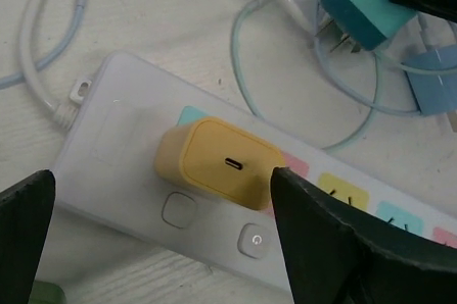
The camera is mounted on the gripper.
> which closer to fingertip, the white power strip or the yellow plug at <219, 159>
the yellow plug
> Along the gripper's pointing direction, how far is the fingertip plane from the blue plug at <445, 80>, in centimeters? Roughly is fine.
10 cm
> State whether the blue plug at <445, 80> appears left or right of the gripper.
right
